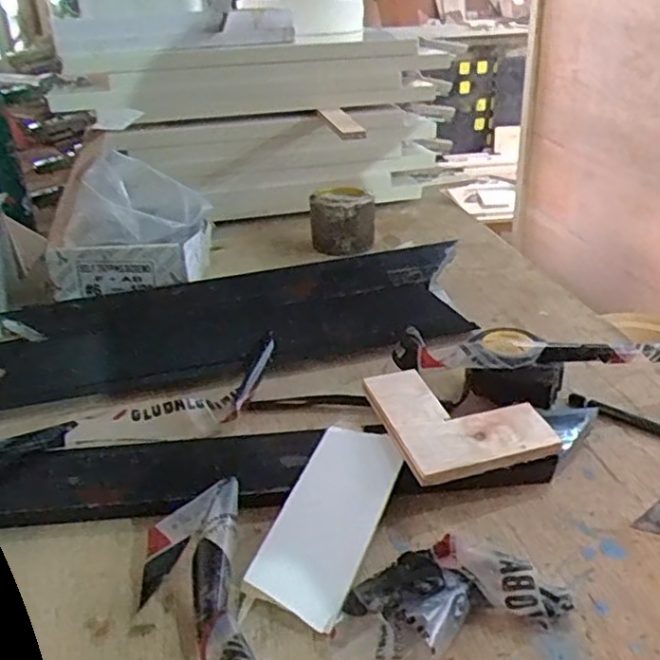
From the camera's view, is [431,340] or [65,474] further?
[431,340]

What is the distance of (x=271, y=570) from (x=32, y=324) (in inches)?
11.33

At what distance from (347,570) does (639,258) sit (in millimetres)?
1268

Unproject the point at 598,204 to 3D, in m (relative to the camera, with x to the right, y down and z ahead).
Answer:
(0.594, -0.277, 1.447)

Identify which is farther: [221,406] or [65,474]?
[221,406]

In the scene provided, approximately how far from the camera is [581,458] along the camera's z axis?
1.331 feet

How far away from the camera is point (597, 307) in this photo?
4.747 feet

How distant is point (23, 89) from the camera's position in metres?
0.781

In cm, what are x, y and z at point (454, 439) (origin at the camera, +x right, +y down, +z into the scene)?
(7.2, 6.3, 38.0)

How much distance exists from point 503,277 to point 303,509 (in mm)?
386

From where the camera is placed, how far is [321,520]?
0.349m

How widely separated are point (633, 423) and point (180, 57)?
1.982ft

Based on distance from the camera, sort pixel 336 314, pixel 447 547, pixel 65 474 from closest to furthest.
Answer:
pixel 447 547, pixel 65 474, pixel 336 314

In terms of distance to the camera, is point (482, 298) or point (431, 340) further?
point (482, 298)

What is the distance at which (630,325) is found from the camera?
2.537ft

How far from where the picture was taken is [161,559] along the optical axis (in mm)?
335

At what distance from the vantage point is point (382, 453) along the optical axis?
38.5 centimetres

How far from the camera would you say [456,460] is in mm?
365

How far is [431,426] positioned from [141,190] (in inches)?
15.75

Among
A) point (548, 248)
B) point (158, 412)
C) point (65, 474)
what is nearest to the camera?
point (65, 474)

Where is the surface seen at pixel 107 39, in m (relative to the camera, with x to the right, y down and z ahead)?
(-0.245, -0.320, 0.722)

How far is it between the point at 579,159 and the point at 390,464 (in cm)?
131.0

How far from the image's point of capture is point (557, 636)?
29.7 centimetres
